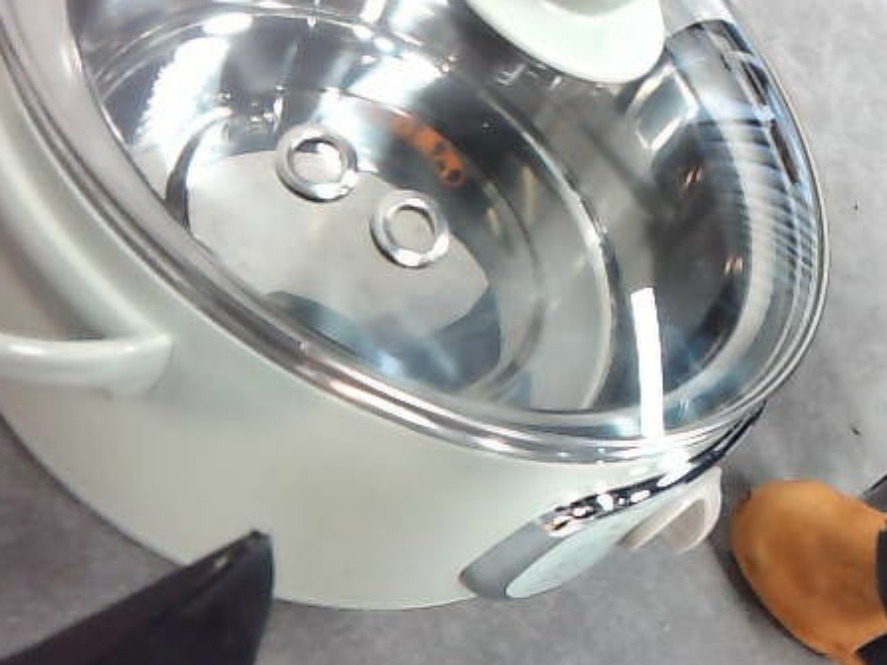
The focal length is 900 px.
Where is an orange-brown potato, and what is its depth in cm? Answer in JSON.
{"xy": [808, 570], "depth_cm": 36.7}
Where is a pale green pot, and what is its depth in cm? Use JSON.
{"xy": [227, 473], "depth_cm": 20.9}
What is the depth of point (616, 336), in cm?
34.4
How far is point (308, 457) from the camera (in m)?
0.20
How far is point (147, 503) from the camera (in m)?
0.23
